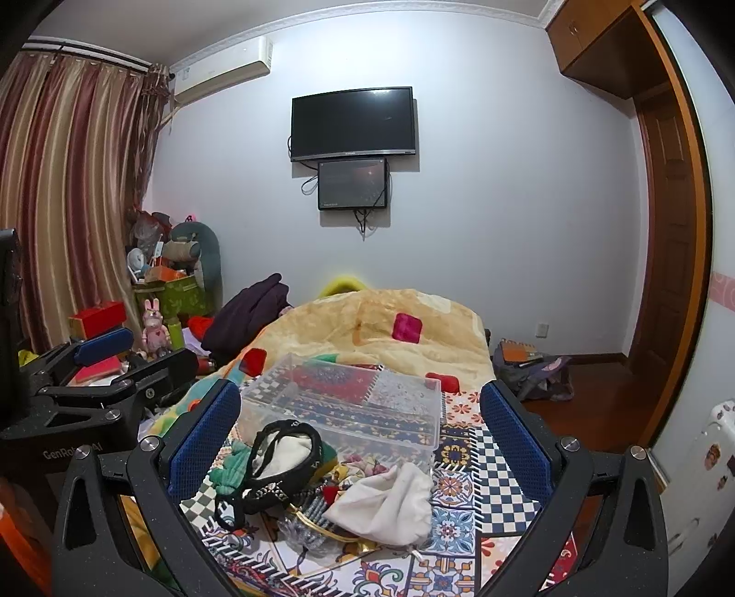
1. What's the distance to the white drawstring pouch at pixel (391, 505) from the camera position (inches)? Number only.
8.5
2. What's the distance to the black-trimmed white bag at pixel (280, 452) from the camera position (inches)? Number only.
10.1
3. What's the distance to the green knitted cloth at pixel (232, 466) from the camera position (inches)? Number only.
10.7
